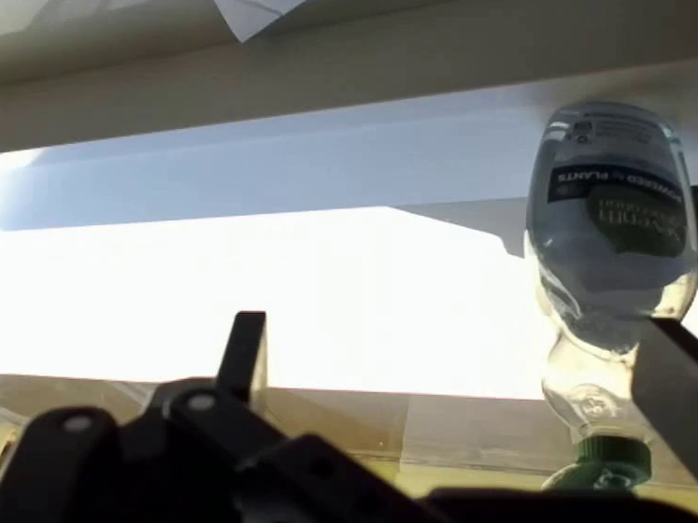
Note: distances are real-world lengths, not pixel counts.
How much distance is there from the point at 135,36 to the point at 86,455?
53.8 cm

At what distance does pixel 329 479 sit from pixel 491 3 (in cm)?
44.0

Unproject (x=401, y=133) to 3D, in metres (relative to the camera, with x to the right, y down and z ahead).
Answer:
(0.035, -0.086, 0.462)

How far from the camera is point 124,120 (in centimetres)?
53.5

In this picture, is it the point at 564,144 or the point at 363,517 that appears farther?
the point at 564,144

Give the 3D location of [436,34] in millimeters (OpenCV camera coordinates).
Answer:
(59, -154, 468)

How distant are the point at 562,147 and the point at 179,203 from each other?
320mm

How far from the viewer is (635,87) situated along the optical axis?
0.398 m

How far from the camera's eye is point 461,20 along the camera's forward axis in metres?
0.467

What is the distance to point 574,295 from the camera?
13.39 inches

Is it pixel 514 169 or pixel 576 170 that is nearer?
pixel 576 170

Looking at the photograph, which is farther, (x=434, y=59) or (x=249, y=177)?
(x=249, y=177)

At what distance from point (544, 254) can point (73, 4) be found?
0.431 meters

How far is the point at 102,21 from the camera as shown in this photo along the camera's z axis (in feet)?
1.841

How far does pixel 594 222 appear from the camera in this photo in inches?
13.89

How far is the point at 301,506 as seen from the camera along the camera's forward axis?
8.4 centimetres

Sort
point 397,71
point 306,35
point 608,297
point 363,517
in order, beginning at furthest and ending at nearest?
1. point 306,35
2. point 397,71
3. point 608,297
4. point 363,517

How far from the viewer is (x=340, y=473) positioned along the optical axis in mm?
90

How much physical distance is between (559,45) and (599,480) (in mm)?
260

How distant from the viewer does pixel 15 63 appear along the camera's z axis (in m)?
0.622

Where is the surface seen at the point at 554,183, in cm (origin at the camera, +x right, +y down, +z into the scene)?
(11.1, -4.2, 37.8)

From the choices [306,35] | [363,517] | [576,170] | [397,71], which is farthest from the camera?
[306,35]
